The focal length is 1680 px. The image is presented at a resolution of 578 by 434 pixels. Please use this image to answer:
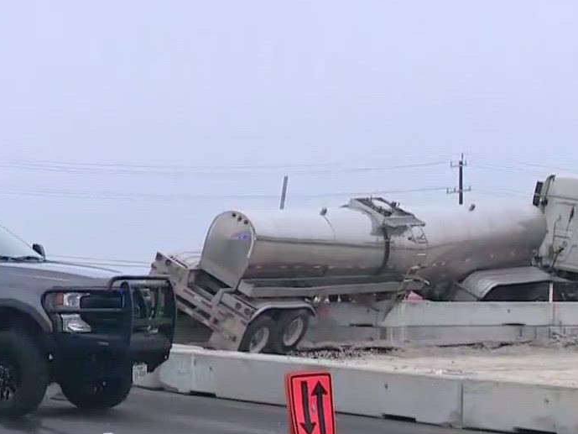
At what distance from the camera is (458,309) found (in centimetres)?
2948

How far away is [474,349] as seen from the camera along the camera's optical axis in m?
29.0

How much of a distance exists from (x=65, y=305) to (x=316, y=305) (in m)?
13.1

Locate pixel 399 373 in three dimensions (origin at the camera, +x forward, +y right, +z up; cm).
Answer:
(1725, 112, -160)

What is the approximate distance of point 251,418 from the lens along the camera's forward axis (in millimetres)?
17141

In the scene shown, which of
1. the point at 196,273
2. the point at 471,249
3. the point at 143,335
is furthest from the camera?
the point at 471,249

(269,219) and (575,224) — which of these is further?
(575,224)

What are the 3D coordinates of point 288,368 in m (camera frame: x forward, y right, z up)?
(18.29, -0.01, -1.65)

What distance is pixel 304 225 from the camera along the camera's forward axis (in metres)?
27.0

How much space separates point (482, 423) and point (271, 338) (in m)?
10.2

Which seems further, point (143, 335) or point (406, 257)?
point (406, 257)

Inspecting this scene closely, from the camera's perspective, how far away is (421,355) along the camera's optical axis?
27499 millimetres

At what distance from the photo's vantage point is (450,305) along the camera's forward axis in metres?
29.5

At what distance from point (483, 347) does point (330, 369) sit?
1149cm

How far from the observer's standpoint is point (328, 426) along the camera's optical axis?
9.30m

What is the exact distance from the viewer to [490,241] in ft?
104

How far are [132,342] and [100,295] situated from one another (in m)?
0.55

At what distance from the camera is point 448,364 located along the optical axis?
2532cm

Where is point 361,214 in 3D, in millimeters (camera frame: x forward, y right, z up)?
(28678, 1224, 39)

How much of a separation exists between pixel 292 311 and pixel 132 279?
35.2 feet

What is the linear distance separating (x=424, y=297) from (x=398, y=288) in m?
1.58

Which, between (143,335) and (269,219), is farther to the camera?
(269,219)

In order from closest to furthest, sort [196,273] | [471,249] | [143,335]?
[143,335] < [196,273] < [471,249]
